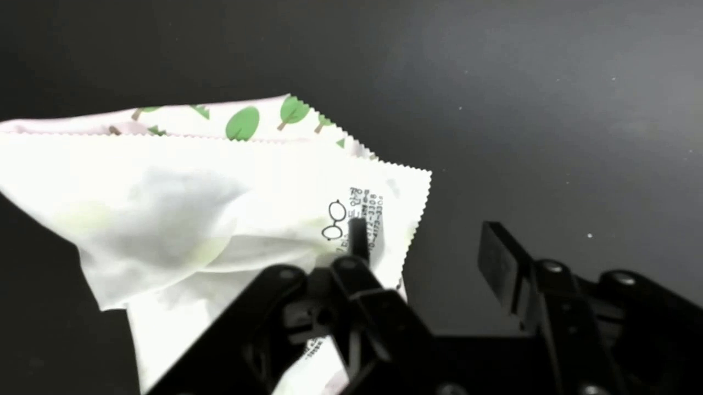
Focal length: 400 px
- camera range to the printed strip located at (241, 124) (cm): 18.6
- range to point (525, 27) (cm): 20.0
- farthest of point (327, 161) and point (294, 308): point (327, 161)
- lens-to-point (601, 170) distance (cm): 22.4
